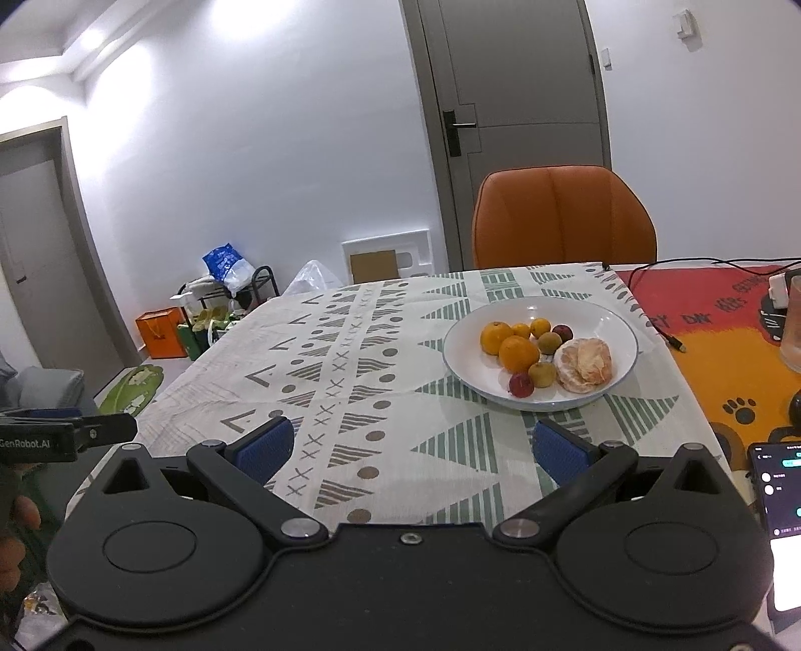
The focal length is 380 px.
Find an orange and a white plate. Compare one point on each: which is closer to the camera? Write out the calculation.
Orange: at (518, 353), depth ≈ 36.3 cm
White plate: at (463, 335), depth ≈ 42.2 cm
Compare the depths: 36.3 < 42.2
Answer: orange
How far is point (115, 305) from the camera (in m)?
2.124
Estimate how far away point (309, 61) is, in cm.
146.6
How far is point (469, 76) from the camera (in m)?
1.441
